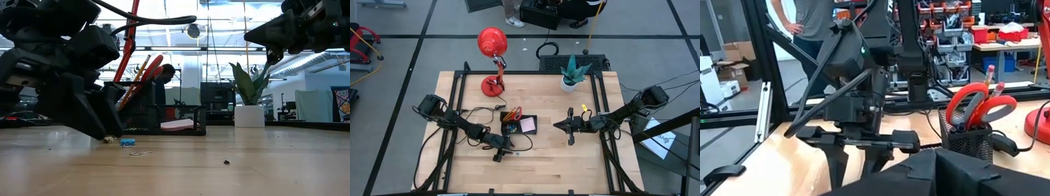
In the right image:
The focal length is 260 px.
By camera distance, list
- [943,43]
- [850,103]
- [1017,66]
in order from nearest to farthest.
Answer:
[850,103] → [943,43] → [1017,66]

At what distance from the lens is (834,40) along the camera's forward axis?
0.373 meters

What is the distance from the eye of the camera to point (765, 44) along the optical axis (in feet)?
2.107

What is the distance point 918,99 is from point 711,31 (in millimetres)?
4003

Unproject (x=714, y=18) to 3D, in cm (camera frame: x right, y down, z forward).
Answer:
(-211.9, -105.5, 382.6)

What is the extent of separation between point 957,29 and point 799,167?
6.258 ft

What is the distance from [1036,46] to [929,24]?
0.903 metres

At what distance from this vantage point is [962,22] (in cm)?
205.5

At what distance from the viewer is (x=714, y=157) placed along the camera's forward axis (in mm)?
2391

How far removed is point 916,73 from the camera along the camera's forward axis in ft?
2.137

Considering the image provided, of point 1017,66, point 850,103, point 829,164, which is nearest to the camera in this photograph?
point 850,103

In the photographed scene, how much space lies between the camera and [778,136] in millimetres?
614

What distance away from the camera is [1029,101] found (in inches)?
25.11

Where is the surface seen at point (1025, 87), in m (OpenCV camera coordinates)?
(0.427, -0.031, 0.695)

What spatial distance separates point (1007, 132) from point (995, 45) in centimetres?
188.0

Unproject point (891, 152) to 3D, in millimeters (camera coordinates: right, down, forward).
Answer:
(25, 79, 372)

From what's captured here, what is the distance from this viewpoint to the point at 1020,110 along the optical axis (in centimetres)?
58.9

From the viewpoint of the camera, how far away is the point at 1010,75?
320.5 centimetres

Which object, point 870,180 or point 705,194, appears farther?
point 705,194

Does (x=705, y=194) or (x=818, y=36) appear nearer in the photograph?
(x=705, y=194)

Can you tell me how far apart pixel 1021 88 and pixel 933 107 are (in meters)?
0.267

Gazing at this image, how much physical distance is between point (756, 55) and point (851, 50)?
380 millimetres

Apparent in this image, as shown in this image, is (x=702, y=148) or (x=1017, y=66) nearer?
(x=702, y=148)
